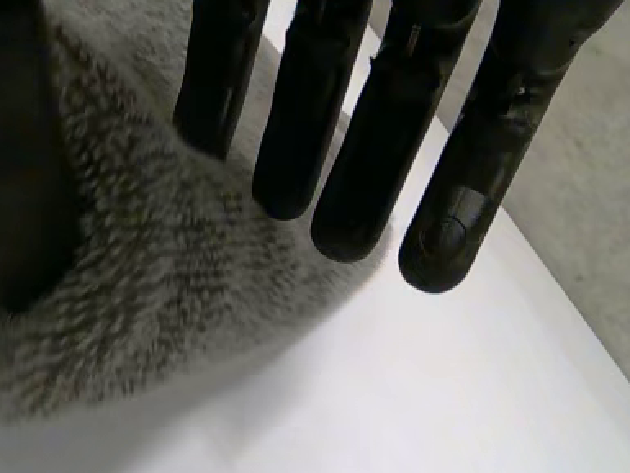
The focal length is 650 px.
If I'm looking through this camera, how far away is the spot at pixel (x=609, y=231)? Report lengths in cm. roughly 62.7 centimetres
i need the depth for the spot at pixel (x=562, y=308)
Report lengths in cm. roughly 59.2 centimetres
What's the depth of the spot at pixel (x=540, y=202) in this frame? Report lengths in cm. roughly 64.7 centimetres
Please compute the straight-line distance between the spot at pixel (x=581, y=154) and the spot at pixel (x=562, y=308). Report lengths in cm. roughly 14.5 centimetres
I need to know if the spot at pixel (x=629, y=89) is closer than 130 centimetres to the camera. yes
Give the depth of the spot at pixel (x=581, y=154) relative to the camera. Report lengths in cm. roughly 62.8 centimetres
What distance is there between the spot at pixel (x=629, y=89) and the spot at pixel (x=609, y=231)? Report lengths in cm. roughly 12.5 centimetres
What depth does the camera see the spot at pixel (x=609, y=151) at? Report lengths in cm. roughly 61.9 centimetres
